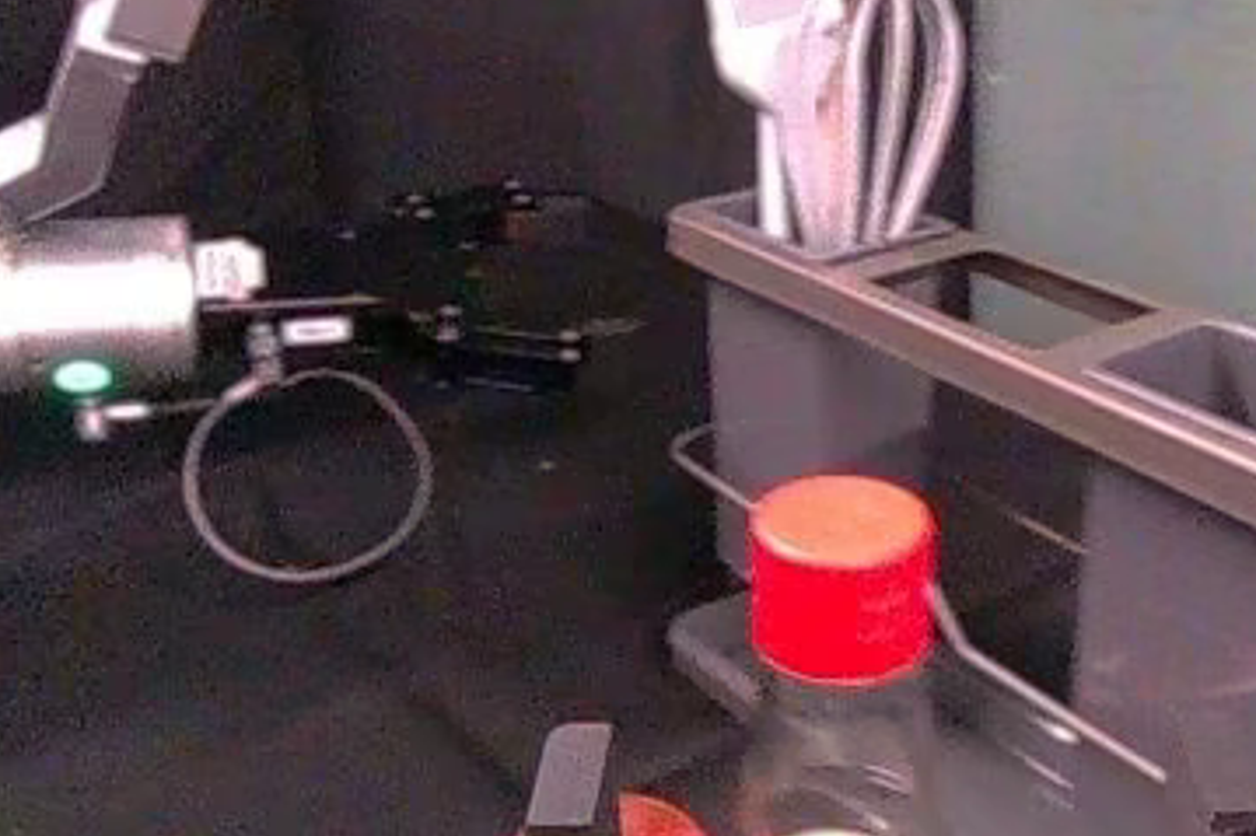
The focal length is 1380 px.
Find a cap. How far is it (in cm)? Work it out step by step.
Location: (844, 547)
Opposite edges: (841, 477), (841, 680)
Apparent size = 680 - 477 = 203 px
Actual size ≈ 3.5 cm
Depth = focal length × actual size / apparent size = 1380 × 3.5 / 203 = 23.8 cm
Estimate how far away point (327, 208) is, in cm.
93.7
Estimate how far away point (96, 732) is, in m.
0.434
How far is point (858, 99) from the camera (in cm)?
40.3
